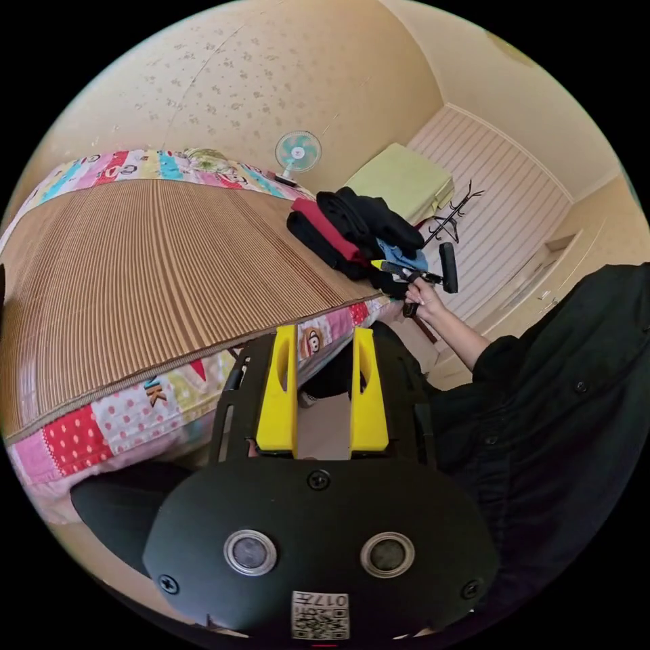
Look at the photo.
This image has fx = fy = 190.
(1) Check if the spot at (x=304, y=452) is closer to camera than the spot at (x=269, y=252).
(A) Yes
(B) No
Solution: B
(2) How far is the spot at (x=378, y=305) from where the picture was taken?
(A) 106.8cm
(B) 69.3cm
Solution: B
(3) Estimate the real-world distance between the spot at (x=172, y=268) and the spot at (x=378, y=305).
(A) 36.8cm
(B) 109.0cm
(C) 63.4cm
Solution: C
